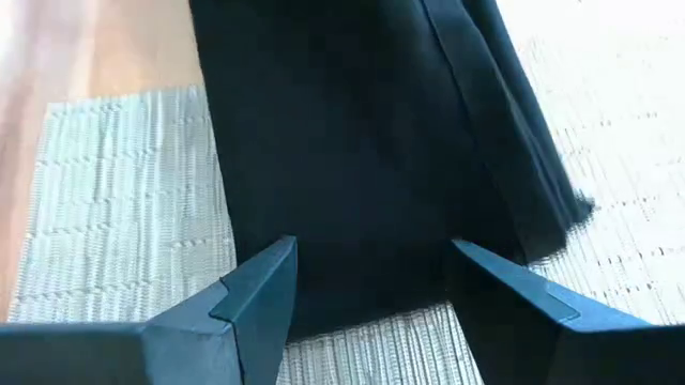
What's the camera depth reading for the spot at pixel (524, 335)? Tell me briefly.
It's roughly 0.067 m from the lens.

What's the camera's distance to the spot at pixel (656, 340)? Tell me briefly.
It's roughly 0.043 m from the lens.

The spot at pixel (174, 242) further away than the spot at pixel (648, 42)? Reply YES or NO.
NO.

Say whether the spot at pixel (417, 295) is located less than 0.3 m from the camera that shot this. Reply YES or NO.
YES.

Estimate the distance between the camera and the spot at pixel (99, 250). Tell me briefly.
Looks like 0.133 m.

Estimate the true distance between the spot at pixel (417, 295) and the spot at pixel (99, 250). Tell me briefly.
They're about 0.121 m apart.

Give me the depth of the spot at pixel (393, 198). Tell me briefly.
About 0.120 m from the camera.

